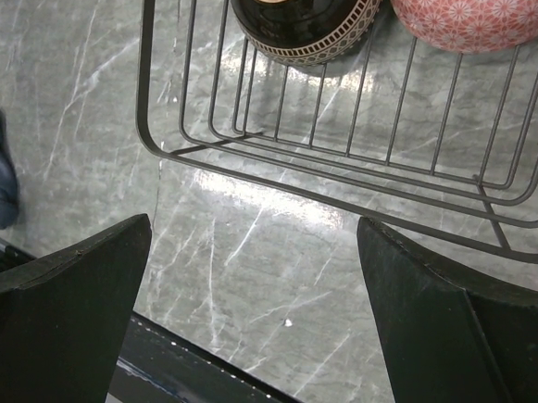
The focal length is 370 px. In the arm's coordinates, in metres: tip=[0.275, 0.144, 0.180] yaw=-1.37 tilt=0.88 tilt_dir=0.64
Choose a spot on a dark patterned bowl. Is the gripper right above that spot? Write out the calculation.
Dark patterned bowl: at (304, 0)
Going straight down, the gripper lands at: (348, 185)
Gap right in the picture ~ -0.013 m
Gap up in the picture ~ 0.119 m
Picture right, in the arm's axes = (cos(yaw), sin(yaw)) = (cos(-1.37), sin(-1.37)) = (0.199, -0.980)
Picture up, in the arm's axes = (-sin(yaw), cos(yaw)) = (0.980, 0.199)
Move = gap right * picture right + gap up * picture up = -0.013 * (0.199, -0.980) + 0.119 * (0.980, 0.199) = (0.114, 0.036) m
New position = tip + move = (0.275, 0.144) + (0.114, 0.036) = (0.389, 0.180) m
Distance to move = sqrt(0.114**2 + 0.036**2) = 0.120 m
Lined up (within 0.02 m)? 0.120 >= 0.02, so no
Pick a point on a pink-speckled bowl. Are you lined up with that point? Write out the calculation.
Pink-speckled bowl: at (466, 5)
Going straight down, the gripper lands at: (348, 185)
Gap right in the picture ~ 0.075 m
Gap up in the picture ~ 0.107 m
Picture right, in the arm's axes = (cos(yaw), sin(yaw)) = (cos(-1.37), sin(-1.37)) = (0.199, -0.980)
Picture up, in the arm's axes = (-sin(yaw), cos(yaw)) = (0.980, 0.199)
Move = gap right * picture right + gap up * picture up = 0.075 * (0.199, -0.980) + 0.107 * (0.980, 0.199) = (0.120, -0.052) m
New position = tip + move = (0.275, 0.144) + (0.120, -0.052) = (0.395, 0.092) m
Distance to move = sqrt(0.120**2 + (-0.052)**2) = 0.131 m
Lined up (within 0.02 m)? 0.131 >= 0.02, so no
